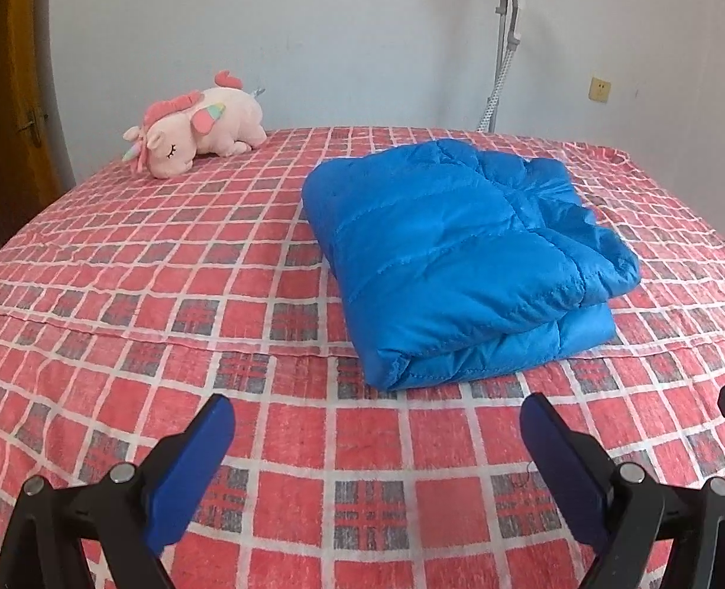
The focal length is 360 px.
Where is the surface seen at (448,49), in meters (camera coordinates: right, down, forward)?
(0.283, -0.838, 1.012)

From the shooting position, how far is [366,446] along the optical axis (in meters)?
0.215

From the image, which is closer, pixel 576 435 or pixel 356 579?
pixel 576 435

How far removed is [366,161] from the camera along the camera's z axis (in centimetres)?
36.8

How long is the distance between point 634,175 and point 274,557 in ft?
3.320

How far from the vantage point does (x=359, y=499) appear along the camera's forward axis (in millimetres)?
187

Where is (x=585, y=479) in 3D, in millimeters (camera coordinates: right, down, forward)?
(52, 44, 66)

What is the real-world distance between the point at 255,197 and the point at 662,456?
1.861ft

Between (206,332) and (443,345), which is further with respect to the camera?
(206,332)

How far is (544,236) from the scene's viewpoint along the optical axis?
243mm

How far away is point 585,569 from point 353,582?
0.136 meters

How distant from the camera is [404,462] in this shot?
0.678ft

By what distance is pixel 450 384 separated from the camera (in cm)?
25.3

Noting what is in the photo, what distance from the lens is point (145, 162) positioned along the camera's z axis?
0.559 metres

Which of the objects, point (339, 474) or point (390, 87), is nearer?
point (339, 474)

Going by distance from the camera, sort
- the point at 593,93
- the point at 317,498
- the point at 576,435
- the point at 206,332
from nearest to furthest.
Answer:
1. the point at 576,435
2. the point at 317,498
3. the point at 206,332
4. the point at 593,93

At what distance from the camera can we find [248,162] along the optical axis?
2.086 ft

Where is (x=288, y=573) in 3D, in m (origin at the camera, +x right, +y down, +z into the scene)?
(-0.042, 0.148, 0.149)

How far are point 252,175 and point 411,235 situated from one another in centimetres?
42.5

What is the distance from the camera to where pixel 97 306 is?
313mm

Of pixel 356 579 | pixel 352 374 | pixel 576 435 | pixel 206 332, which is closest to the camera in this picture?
pixel 576 435

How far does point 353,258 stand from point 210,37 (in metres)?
1.296

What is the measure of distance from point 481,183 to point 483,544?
275 millimetres
